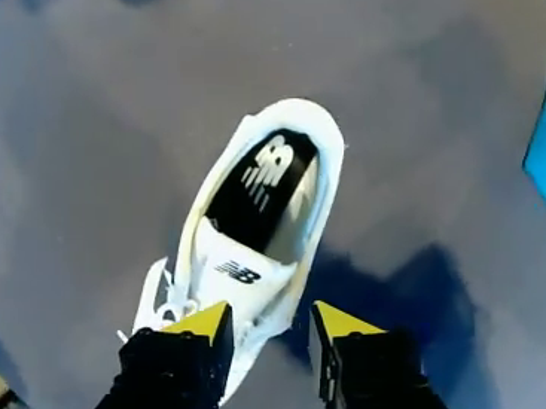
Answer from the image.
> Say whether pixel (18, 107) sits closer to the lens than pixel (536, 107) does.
Yes.
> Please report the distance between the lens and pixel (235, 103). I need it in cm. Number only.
26.1
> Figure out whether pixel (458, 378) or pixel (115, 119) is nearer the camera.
pixel (115, 119)
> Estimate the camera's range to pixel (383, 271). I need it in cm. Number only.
28.2
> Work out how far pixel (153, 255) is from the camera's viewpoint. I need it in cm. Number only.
26.5
